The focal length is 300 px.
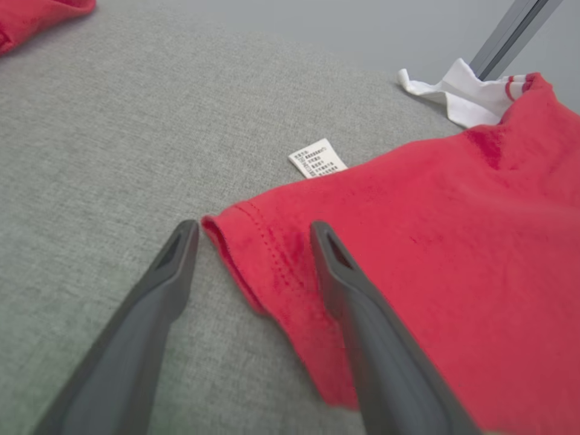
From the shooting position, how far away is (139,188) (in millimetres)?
117

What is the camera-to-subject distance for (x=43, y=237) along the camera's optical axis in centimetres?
9.5

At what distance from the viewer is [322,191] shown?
5.12 inches

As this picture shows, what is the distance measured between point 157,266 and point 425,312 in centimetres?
9.4

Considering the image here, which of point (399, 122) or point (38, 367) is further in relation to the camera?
point (399, 122)

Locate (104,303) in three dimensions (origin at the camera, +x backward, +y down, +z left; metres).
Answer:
(-0.089, 0.027, 0.059)

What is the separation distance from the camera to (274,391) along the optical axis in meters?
0.09

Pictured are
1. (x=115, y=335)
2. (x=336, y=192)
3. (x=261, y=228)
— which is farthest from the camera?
(x=336, y=192)

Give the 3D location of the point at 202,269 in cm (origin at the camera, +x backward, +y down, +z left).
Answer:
(-10.5, 1.9, 3.2)

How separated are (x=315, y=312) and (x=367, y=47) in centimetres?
57.0

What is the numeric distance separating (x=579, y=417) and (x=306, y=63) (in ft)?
0.82

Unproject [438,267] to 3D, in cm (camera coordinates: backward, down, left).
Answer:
(-12.5, 2.0, -6.0)

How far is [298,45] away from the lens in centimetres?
26.1

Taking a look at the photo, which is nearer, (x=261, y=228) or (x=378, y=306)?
(x=378, y=306)

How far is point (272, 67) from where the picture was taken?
21.5 centimetres

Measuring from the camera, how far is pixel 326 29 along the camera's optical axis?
53.0 centimetres

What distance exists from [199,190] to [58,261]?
2.24 inches

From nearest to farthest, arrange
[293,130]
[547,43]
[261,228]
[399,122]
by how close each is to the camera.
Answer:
[261,228]
[293,130]
[399,122]
[547,43]

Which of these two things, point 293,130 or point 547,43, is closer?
point 293,130

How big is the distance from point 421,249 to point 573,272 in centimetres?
7.1

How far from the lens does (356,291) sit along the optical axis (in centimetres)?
7.6

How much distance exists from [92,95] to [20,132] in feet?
0.13

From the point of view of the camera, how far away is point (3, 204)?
3.84 inches
